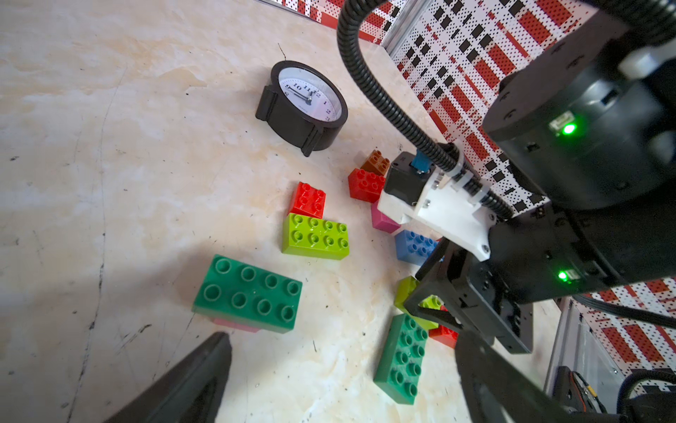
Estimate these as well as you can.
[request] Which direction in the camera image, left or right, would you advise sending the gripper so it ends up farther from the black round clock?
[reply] right
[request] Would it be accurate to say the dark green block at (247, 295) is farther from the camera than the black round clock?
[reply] no
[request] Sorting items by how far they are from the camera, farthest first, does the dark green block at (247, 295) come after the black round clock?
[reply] yes
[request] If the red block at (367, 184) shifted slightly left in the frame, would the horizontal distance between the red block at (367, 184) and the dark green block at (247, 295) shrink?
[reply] yes
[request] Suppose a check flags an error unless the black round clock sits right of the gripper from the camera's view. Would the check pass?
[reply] no
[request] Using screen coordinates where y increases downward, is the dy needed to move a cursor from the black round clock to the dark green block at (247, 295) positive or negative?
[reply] positive
